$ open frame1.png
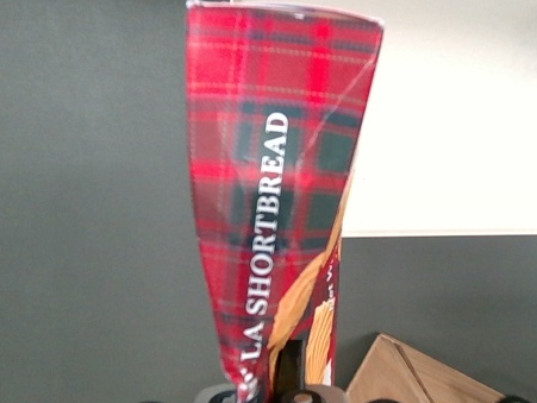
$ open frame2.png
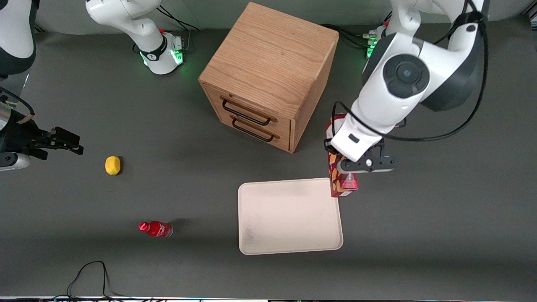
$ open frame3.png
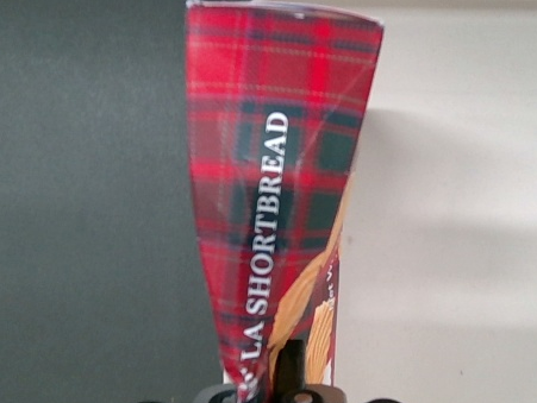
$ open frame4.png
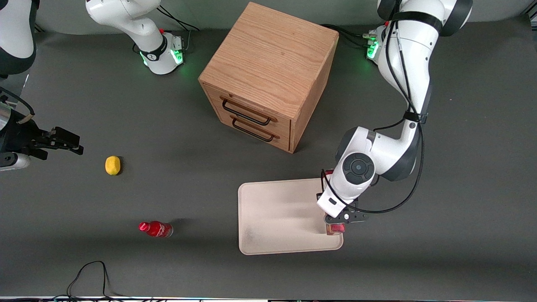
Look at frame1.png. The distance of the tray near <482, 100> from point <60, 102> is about 42.6 cm.
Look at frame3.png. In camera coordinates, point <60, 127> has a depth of 26.5 cm.
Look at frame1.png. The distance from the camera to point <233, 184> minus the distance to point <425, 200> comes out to -37.5 cm.
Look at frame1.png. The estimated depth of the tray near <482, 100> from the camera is 46.1 cm.
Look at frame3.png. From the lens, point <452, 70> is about 23.8 cm away.
